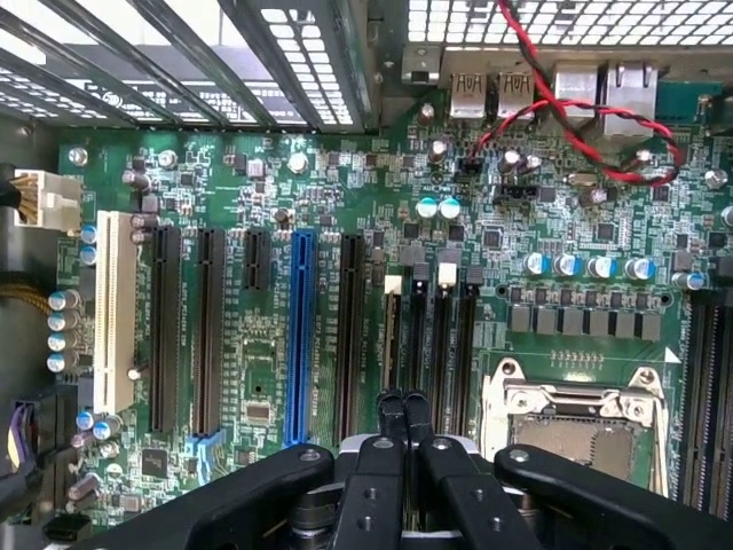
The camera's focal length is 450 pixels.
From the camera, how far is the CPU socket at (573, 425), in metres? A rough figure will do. 0.19 m
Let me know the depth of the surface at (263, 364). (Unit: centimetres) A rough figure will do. 20 cm
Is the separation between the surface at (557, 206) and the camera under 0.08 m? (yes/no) no
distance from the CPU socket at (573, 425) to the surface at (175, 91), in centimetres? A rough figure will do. 20 cm
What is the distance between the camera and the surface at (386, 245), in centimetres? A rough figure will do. 19 cm
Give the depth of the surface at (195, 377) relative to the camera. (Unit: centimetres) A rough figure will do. 20 cm
